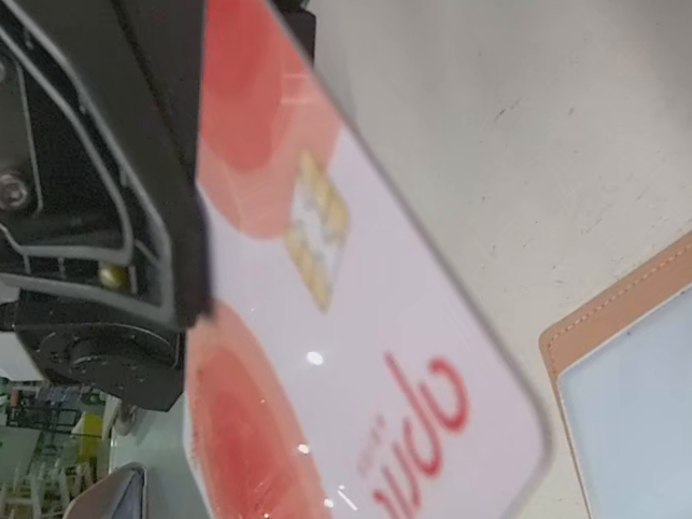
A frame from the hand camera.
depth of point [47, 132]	12 cm
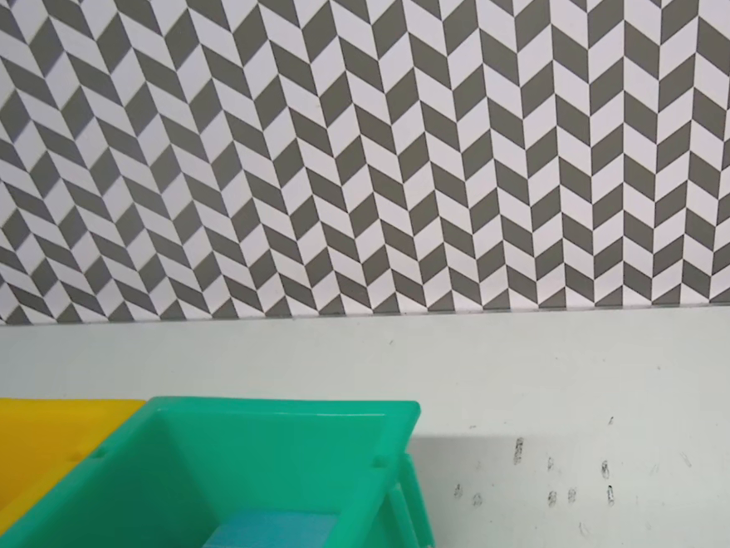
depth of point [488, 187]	47 cm
